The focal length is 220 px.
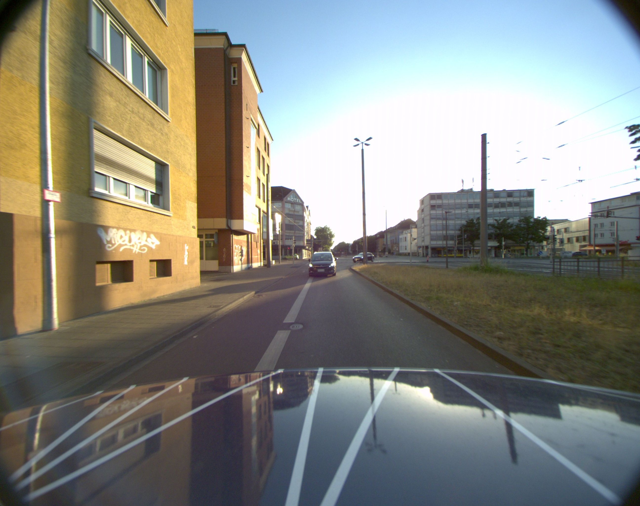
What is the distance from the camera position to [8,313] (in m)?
3.89

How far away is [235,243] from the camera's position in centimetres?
1786

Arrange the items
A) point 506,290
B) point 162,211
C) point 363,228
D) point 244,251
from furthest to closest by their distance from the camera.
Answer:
point 363,228
point 244,251
point 506,290
point 162,211

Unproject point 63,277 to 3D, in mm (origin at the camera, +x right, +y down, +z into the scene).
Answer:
(-5391, 466, 4703)

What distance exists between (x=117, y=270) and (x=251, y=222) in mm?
12942

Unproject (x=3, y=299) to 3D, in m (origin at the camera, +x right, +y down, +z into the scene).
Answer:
(-5.42, 0.75, 3.83)

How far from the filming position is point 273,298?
841 cm

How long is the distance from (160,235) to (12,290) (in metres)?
3.89

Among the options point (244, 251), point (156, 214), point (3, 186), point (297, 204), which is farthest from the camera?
point (297, 204)

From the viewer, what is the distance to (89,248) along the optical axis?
5241 millimetres

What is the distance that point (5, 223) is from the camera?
3857 millimetres

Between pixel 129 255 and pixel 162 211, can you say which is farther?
pixel 162 211

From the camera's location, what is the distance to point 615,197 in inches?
2365

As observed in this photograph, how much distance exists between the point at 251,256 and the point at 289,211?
42.0 metres

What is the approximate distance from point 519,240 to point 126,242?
3147 inches

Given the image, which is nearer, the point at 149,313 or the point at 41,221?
the point at 41,221

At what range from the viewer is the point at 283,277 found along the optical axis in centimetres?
1533

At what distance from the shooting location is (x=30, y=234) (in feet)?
13.8

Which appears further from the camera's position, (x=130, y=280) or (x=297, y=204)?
(x=297, y=204)

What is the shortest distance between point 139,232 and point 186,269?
249 centimetres

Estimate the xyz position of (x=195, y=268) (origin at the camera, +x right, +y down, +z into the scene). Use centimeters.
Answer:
(-533, 56, 953)

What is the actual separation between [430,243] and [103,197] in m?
73.5

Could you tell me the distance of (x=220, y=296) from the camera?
8410 mm
